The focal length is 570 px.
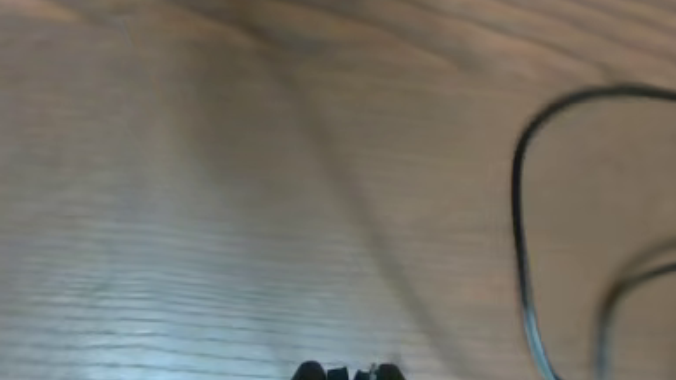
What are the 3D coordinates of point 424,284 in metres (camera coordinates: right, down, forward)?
(0.040, 0.044, 0.264)

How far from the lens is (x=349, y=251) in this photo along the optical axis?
256 millimetres

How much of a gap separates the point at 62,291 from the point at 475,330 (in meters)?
0.18

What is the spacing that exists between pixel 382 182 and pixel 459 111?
5.0 cm

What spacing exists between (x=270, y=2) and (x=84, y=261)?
0.13 metres

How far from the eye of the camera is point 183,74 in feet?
0.79

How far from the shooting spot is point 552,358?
0.28m

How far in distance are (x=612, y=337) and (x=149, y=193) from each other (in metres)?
0.23

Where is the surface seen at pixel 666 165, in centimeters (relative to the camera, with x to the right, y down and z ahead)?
(16.9, -1.3, 28.8)

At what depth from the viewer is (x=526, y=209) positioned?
0.895 ft

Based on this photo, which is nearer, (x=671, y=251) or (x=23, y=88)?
(x=23, y=88)

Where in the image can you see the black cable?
[626, 90]

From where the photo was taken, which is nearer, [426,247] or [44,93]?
[44,93]

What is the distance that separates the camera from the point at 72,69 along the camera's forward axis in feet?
0.76

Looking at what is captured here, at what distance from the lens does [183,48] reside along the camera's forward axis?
239 mm

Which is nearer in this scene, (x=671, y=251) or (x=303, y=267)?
(x=303, y=267)

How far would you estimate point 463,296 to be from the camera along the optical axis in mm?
268

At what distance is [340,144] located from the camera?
9.98 inches
